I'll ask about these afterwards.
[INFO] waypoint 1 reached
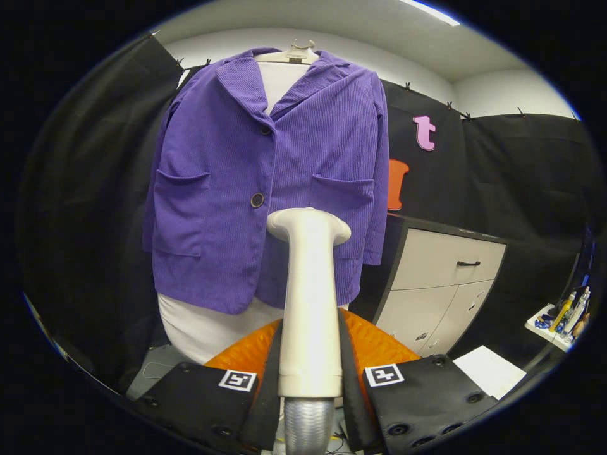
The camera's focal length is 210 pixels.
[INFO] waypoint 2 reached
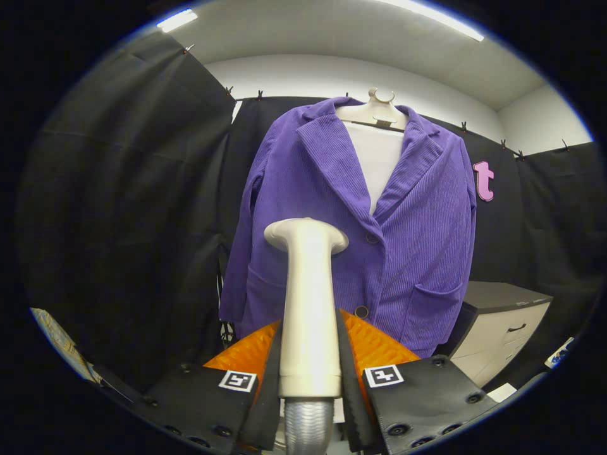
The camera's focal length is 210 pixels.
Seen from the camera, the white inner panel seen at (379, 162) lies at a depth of 319mm.
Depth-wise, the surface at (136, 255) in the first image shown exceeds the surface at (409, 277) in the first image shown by 360mm.
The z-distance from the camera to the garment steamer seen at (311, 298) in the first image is 122mm.
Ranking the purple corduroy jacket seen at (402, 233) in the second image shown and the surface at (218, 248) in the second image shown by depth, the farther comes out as the surface at (218, 248) in the second image shown.
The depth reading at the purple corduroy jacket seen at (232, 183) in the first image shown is 289mm.
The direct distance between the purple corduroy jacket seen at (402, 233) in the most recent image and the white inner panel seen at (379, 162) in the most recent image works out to 145mm.
